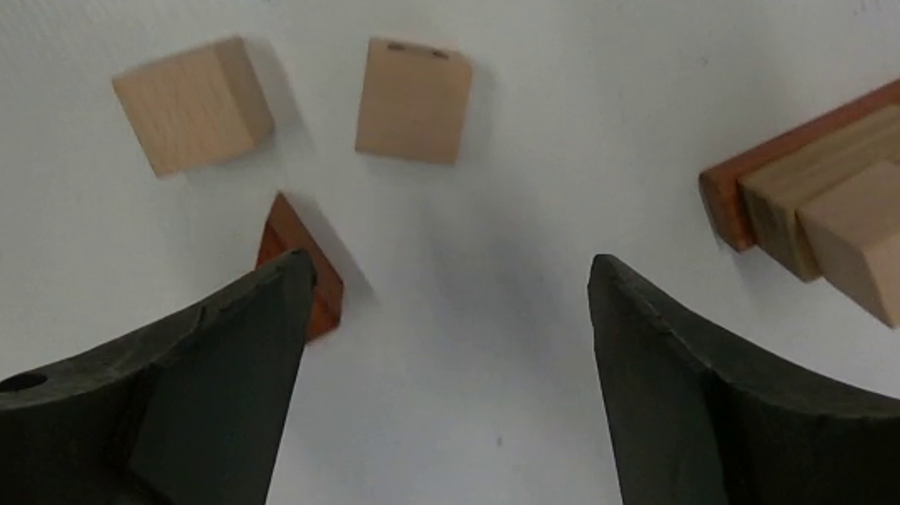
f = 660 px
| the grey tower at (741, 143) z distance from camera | not found |
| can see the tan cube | yes |
